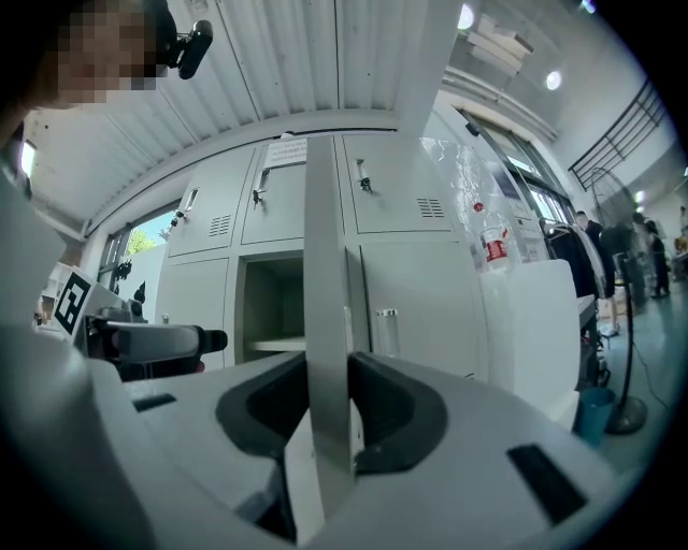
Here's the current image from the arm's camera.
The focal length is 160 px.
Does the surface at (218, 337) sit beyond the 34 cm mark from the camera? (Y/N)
N
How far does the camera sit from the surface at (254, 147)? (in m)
approximately 0.481 m
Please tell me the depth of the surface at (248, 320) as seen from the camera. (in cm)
approximately 37.7 cm
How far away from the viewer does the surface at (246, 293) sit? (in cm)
approximately 37.9 cm
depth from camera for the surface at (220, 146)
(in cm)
approximately 106.8 cm
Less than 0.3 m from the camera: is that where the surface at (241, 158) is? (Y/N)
N
